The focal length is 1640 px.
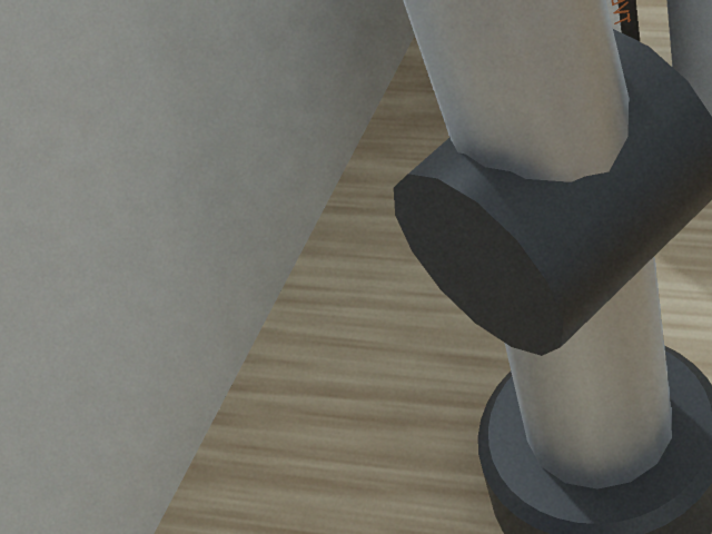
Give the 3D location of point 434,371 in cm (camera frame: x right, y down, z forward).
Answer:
(2.8, 3.8, 59.4)

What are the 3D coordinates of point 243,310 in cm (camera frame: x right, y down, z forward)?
(-4.2, 1.6, 60.7)

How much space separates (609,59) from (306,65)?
0.24 metres

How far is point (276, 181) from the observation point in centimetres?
61.3

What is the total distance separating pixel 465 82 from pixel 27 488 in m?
0.20

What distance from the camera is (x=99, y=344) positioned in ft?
1.71

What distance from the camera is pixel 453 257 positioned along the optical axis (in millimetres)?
434

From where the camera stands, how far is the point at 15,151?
462 millimetres

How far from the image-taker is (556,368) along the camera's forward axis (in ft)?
1.52

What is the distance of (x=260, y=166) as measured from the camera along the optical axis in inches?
23.61

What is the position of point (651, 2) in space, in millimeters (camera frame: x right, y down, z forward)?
(125, -112, 693)

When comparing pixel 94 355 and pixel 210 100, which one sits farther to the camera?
pixel 210 100

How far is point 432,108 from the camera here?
0.68 m

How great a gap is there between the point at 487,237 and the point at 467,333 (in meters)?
0.20

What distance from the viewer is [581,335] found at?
44.9 cm

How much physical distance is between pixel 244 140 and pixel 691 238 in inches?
6.68

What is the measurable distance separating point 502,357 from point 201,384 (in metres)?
0.11

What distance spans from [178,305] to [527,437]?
5.09 inches

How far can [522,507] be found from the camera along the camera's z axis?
0.51 metres
